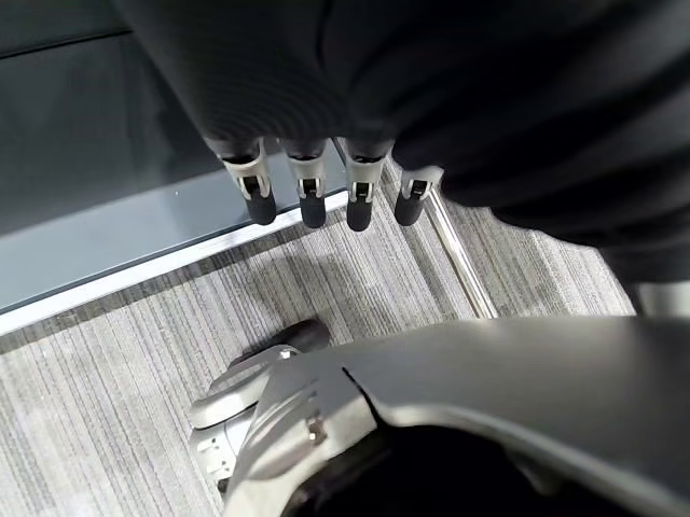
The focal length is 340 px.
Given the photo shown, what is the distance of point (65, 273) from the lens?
0.40 m

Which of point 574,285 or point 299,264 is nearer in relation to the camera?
point 299,264

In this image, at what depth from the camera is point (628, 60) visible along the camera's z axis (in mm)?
44

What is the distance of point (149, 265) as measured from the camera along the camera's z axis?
0.42m

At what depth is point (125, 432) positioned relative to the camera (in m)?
0.52

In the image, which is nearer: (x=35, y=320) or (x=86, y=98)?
(x=35, y=320)

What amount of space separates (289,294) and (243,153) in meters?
0.51

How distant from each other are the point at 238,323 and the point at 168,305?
115 millimetres

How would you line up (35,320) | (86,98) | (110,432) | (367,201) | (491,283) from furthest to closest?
(491,283), (110,432), (86,98), (35,320), (367,201)

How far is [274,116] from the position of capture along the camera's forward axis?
8.5 centimetres

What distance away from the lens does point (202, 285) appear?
0.58 meters

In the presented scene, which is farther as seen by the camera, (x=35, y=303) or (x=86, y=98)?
(x=86, y=98)

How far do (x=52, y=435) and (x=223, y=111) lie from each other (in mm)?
647

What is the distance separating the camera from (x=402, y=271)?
68.9 centimetres

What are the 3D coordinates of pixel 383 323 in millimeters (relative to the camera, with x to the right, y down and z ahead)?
(60, 90, 661)

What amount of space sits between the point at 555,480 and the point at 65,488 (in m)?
0.69

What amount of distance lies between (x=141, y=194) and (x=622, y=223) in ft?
1.65

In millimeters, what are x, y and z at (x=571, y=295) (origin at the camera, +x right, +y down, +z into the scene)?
(525, 43, 812)

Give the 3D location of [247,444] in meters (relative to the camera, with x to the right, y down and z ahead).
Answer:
(-0.033, 0.052, 0.106)

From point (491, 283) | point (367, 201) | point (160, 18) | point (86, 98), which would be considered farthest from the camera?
point (491, 283)

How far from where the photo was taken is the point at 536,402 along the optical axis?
0.198ft

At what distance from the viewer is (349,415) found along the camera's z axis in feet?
0.21

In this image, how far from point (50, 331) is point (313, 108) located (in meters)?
0.64
